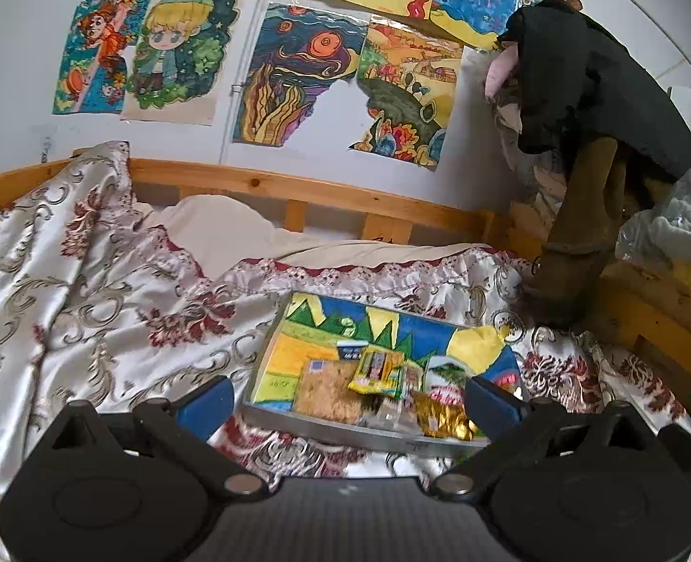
the surface at (520, 171) z-depth: 73.4cm
farther-by the surface at (540, 47) vs the surface at (509, 544): 46.2cm
depth of the surface at (241, 452): 32.4cm
closest to lens, the surface at (355, 434) or the surface at (175, 321): the surface at (355, 434)
the surface at (434, 50) depth estimate: 78.2cm
d(the surface at (509, 544), the surface at (175, 321)): 47.7cm
